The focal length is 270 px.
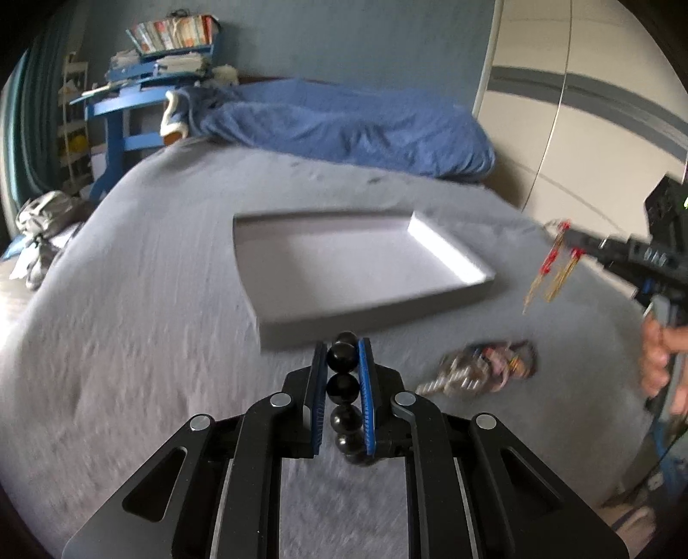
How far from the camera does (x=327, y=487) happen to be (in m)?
0.127

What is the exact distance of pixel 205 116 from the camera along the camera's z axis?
731 mm

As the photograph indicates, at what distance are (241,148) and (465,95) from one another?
1.774 metres

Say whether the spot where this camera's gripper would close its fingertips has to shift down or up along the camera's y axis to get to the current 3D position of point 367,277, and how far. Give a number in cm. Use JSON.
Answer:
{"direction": "up", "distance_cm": 4.2}

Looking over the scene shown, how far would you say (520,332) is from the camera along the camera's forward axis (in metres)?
0.278

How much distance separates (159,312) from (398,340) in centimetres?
22.8

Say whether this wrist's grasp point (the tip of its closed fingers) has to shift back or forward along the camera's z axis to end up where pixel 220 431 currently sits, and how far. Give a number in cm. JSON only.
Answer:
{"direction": "back", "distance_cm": 6.4}

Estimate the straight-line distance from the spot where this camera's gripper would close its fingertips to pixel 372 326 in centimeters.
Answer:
10.7

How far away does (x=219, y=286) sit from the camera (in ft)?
0.828

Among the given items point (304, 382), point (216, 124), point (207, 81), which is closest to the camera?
point (304, 382)

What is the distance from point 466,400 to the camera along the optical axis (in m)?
0.192

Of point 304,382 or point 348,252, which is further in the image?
point 348,252

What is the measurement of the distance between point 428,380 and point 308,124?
962 millimetres

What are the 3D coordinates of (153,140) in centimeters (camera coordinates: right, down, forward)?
(-118.6, -89.0, 114.5)

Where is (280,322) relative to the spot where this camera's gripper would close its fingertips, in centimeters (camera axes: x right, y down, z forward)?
(-4.5, -0.7, 5.2)

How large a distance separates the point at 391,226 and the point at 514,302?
23.0cm

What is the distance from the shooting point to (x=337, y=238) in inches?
14.56

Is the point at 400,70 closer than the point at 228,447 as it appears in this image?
No

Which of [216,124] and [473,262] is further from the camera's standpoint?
[216,124]

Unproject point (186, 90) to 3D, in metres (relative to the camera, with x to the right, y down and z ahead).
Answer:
(-0.601, -0.738, 0.670)

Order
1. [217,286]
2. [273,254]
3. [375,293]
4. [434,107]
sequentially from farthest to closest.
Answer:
[434,107], [273,254], [375,293], [217,286]

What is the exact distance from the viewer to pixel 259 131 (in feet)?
2.692

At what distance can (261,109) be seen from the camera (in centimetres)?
81.6

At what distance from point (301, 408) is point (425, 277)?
0.933 feet

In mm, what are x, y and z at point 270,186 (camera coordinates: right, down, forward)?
(-154, -202, 511)

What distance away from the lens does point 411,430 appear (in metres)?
0.066

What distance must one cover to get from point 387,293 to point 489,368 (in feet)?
0.449
